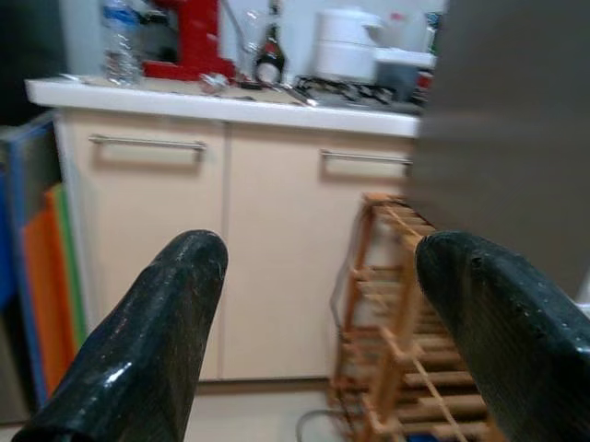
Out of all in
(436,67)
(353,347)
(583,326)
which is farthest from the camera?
(353,347)

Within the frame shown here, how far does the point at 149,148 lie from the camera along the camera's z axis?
0.673 m

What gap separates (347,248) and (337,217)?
0.080 meters

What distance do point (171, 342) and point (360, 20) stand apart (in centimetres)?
98.6

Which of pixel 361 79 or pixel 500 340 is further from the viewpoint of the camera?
pixel 361 79

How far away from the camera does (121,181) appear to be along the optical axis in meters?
0.690

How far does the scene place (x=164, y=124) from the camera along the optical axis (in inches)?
26.02

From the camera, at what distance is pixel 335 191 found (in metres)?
0.763

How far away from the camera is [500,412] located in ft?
0.241

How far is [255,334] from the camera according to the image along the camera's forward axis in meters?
0.885

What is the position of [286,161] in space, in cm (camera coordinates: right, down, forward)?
(-1.8, -11.0, 72.2)

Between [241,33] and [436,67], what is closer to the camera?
[436,67]

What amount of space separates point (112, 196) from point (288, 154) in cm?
34.2

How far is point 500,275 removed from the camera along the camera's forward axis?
0.070 meters

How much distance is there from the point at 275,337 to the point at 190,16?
2.589 feet

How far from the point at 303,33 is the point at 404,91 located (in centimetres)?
32.0

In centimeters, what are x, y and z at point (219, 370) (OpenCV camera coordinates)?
(-18.6, 37.7, 91.4)

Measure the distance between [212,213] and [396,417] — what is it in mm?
512

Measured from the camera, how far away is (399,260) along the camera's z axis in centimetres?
83.9

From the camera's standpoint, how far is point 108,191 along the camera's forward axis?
693 mm

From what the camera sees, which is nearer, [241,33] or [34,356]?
[34,356]

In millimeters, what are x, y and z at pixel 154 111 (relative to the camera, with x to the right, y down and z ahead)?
(-246, -186, 646)

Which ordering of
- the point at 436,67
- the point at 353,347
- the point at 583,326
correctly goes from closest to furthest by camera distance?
the point at 583,326 < the point at 436,67 < the point at 353,347
